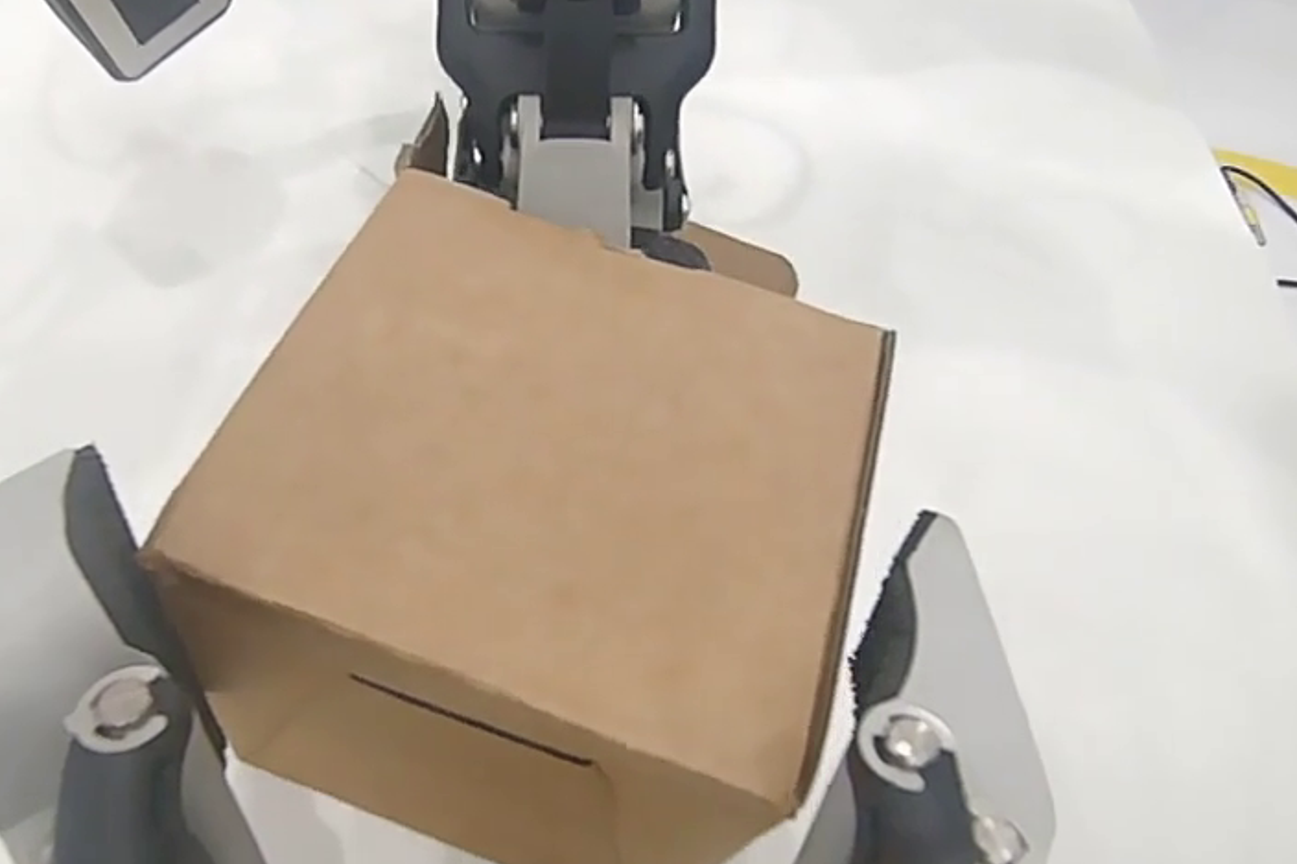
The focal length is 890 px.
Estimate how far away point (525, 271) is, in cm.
13.2
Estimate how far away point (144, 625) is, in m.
0.093
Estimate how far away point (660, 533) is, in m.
0.108
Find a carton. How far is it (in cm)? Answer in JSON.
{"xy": [529, 511], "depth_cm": 10.8}
